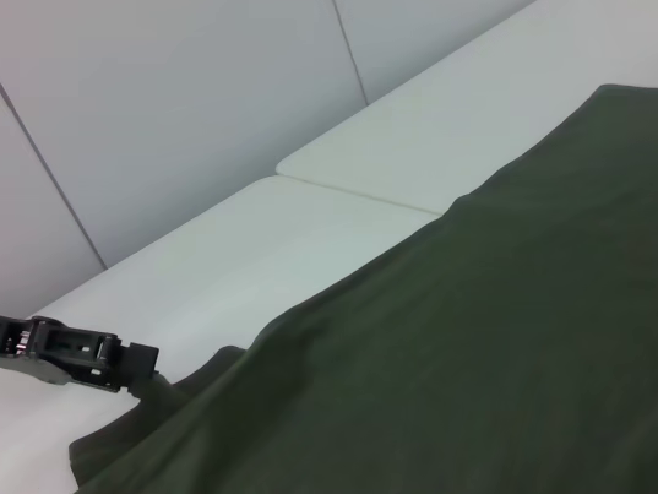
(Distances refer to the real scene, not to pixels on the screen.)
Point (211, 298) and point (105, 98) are 301 mm apart.
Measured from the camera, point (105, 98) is 815 mm away.
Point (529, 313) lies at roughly 477 mm from the camera.
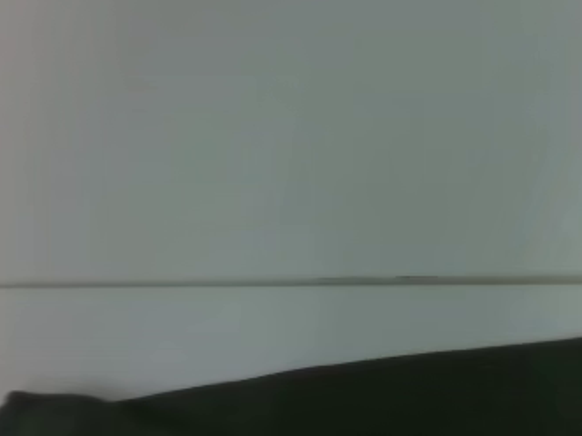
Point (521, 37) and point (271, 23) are 134 mm apart.
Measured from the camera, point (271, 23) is 512 mm away.
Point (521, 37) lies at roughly 428 mm from the camera.
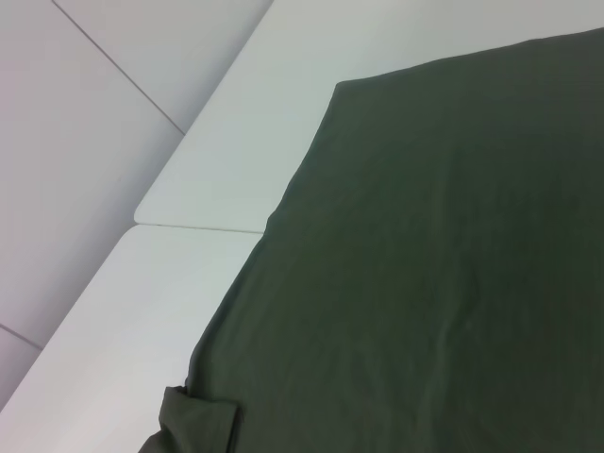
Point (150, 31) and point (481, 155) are 608 mm apart.
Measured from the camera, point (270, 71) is 896 mm away.
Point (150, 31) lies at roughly 907 mm from the camera.
